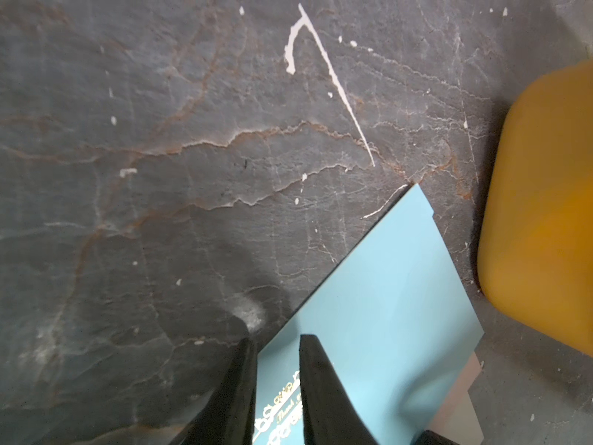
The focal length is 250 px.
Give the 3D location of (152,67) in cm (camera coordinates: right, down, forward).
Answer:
(-4.5, -4.5, 7.2)

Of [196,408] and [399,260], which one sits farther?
[399,260]

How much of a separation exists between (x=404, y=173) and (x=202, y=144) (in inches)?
3.92

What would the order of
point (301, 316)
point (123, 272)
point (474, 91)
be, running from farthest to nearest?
point (474, 91), point (301, 316), point (123, 272)

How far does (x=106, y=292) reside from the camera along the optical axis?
7.2 centimetres

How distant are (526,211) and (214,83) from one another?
6.56 inches

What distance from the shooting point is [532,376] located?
9.00 inches

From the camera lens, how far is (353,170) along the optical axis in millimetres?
114

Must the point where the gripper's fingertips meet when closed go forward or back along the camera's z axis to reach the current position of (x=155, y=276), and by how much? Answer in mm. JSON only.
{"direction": "back", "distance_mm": 18}

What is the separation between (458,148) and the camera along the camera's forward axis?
0.151 metres

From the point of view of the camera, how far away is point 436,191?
0.145 meters

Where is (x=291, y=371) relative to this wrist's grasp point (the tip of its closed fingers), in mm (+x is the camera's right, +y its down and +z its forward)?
(5, 11, 10)

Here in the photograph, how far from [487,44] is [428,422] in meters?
0.216

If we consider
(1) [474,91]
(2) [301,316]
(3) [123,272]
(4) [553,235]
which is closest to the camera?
(3) [123,272]

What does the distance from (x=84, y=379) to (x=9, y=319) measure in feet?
0.084

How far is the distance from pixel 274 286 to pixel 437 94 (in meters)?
0.127

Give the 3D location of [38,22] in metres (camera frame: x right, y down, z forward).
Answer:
(-0.068, -0.049, 0.058)

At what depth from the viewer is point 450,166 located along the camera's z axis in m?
0.149

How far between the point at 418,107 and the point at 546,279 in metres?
0.103

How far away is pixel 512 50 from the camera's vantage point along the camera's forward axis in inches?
6.71

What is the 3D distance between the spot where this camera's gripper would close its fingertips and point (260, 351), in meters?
0.007

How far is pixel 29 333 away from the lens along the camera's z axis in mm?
64

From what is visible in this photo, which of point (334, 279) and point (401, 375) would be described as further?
point (401, 375)

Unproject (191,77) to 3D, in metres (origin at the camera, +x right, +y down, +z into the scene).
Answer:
(-0.035, -0.045, 0.078)

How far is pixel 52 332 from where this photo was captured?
6.6 cm

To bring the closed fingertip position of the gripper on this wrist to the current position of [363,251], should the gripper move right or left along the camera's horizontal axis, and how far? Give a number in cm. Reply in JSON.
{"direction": "right", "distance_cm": 3.8}
